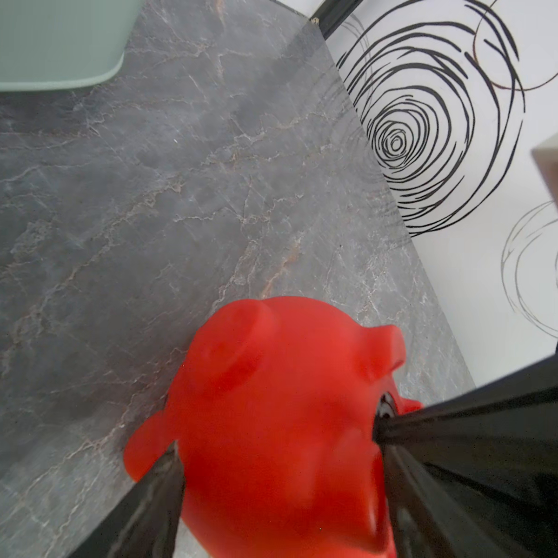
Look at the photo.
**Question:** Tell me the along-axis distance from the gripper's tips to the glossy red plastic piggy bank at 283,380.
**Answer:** 1.6 centimeters.

